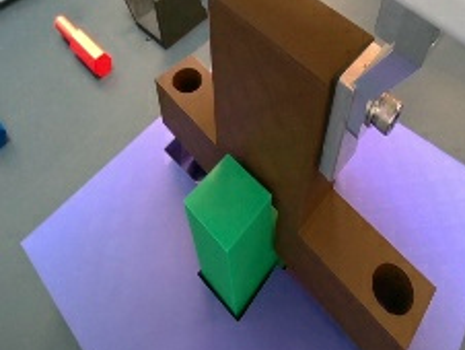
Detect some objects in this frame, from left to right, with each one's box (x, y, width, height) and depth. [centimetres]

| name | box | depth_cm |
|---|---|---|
| red plastic peg | [53, 16, 58, 62] | 35.4 |
| green block | [185, 156, 91, 161] | 14.7 |

